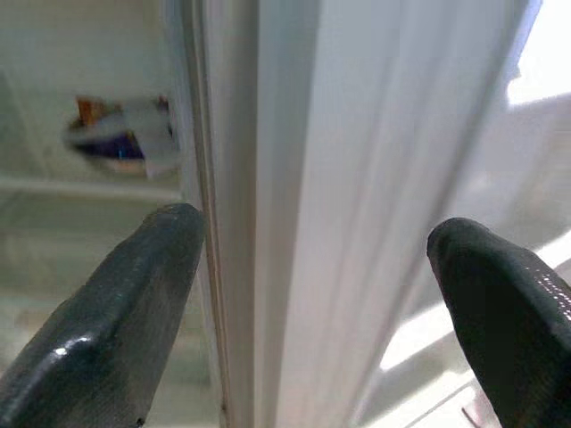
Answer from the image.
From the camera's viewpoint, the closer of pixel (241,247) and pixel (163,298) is pixel (163,298).
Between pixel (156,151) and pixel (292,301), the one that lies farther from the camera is pixel (156,151).
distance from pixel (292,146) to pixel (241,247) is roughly 7.2 centimetres
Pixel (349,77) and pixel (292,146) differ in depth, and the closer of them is pixel (349,77).
